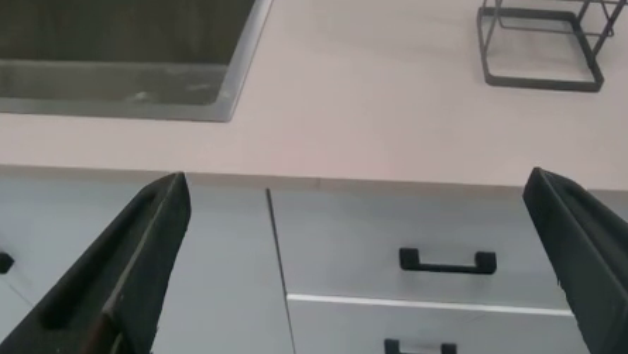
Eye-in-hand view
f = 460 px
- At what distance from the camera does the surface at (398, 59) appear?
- 49.0 cm
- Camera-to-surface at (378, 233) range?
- 45.2 cm
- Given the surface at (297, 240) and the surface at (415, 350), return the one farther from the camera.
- the surface at (415, 350)
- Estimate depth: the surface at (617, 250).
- 9.4 cm
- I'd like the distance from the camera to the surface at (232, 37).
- 77.2 cm
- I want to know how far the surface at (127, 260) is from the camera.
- 9.4 cm
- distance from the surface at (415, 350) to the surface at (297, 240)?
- 32.9 cm
